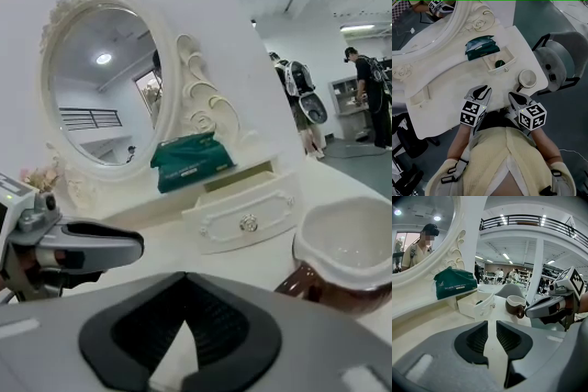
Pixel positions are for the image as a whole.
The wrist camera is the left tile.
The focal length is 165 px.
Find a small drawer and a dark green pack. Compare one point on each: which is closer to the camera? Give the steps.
Small drawer: at (249, 219), depth ≈ 19.6 cm
Dark green pack: at (187, 163), depth ≈ 29.4 cm
Depths: 19.6 < 29.4
Closer to the camera: small drawer
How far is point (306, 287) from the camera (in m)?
0.083
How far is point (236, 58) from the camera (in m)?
0.337
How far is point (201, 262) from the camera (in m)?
0.236
